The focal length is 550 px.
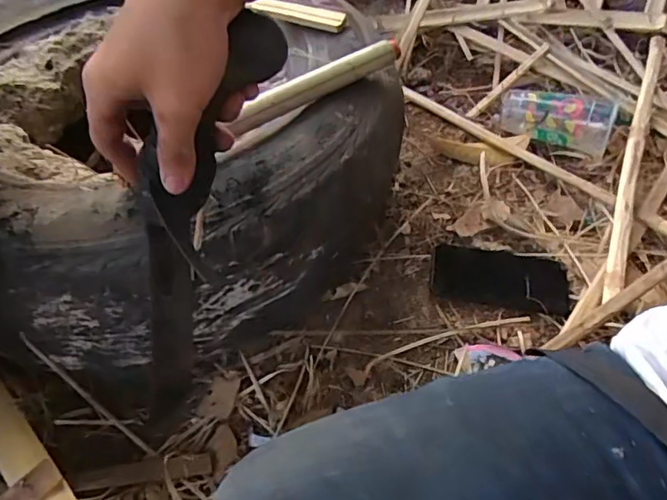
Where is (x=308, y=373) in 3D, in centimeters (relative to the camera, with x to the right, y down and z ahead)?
(-2.5, 12.8, 56.7)

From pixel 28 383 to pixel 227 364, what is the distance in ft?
0.65

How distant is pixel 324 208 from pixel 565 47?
767mm

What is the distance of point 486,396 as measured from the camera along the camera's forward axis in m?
0.39

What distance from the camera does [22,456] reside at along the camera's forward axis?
46.1 centimetres

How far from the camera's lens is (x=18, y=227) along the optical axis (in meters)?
0.43

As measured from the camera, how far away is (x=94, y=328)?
17.80 inches

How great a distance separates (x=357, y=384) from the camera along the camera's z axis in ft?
1.83

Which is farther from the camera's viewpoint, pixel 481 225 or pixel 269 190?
pixel 481 225

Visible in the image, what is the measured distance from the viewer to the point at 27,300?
43.2cm

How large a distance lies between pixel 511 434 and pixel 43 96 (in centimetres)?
62.5

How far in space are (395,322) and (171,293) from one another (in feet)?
0.89

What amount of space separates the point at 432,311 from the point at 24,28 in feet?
2.04

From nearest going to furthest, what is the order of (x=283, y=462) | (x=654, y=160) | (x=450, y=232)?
(x=283, y=462)
(x=450, y=232)
(x=654, y=160)

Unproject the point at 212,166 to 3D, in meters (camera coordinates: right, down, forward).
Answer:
(-0.078, -0.054, 0.351)

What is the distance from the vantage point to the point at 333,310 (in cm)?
62.4

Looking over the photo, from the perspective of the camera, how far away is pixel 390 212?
71.8cm

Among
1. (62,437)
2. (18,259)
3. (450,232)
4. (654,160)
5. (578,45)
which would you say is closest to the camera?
(18,259)

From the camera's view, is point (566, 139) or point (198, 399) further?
point (566, 139)

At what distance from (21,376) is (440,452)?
0.43 metres

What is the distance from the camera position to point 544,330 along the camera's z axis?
611 mm

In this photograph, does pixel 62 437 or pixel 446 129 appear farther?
pixel 446 129

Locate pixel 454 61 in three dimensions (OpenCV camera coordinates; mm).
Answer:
(221, -343, 992)
